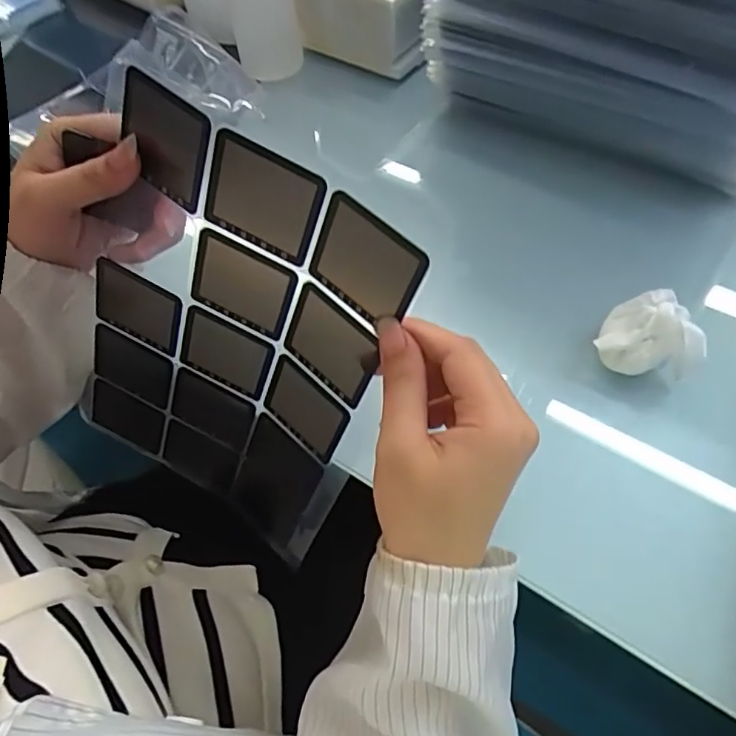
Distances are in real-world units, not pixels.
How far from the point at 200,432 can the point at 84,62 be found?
62.1 centimetres

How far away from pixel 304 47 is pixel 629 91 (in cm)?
33.4

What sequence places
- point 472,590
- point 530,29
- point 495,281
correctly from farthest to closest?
point 495,281, point 530,29, point 472,590

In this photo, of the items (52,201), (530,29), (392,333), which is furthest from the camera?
(530,29)

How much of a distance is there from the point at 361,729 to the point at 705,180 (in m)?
0.446

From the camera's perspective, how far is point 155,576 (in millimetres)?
384

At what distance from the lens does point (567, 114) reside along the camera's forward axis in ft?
1.527

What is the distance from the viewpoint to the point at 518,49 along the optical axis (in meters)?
0.442

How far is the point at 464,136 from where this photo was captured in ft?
1.689

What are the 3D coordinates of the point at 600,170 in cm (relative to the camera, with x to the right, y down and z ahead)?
(19.2, -16.4, 47.9)

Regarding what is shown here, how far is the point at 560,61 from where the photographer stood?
429mm

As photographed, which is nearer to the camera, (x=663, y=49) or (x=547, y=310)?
(x=663, y=49)

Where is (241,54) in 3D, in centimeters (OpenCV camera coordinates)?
(-12.6, -31.2, 57.4)

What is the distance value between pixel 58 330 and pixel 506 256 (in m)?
0.401

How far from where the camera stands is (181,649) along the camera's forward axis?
364 mm

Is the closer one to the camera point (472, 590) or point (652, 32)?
point (472, 590)

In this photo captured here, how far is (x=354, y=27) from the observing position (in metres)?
0.545

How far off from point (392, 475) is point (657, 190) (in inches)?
14.41

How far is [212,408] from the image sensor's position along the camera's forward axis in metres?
0.377

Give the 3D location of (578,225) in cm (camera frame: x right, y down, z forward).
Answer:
(18.2, -12.3, 49.9)

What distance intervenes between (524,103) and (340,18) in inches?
8.14

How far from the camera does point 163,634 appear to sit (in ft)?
1.197

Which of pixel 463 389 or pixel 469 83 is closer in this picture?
pixel 463 389
